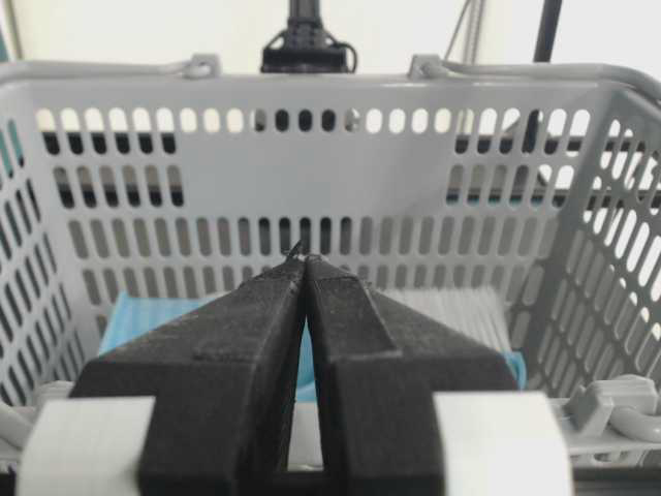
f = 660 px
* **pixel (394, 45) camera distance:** 1.083 m
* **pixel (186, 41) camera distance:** 1.089 m
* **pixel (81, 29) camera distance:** 1.092 m
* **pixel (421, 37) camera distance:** 1.078 m
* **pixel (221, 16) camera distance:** 1.065 m
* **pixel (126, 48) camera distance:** 1.102 m
